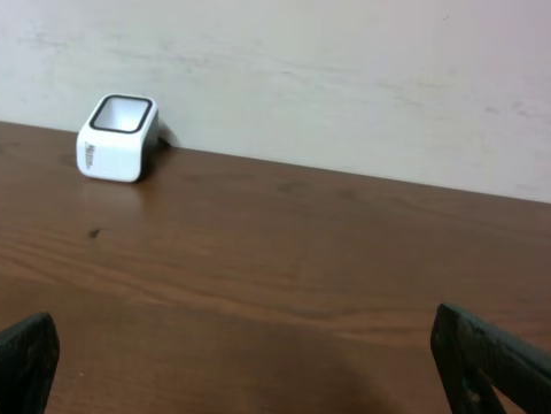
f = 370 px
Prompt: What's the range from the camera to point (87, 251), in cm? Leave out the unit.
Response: 35.7

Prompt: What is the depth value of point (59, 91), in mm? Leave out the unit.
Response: 581

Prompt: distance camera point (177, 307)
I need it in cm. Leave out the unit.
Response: 31.4

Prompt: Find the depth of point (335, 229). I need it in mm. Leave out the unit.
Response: 465

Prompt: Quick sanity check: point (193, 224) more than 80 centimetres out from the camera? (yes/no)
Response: no

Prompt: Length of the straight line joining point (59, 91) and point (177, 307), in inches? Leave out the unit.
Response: 18.6

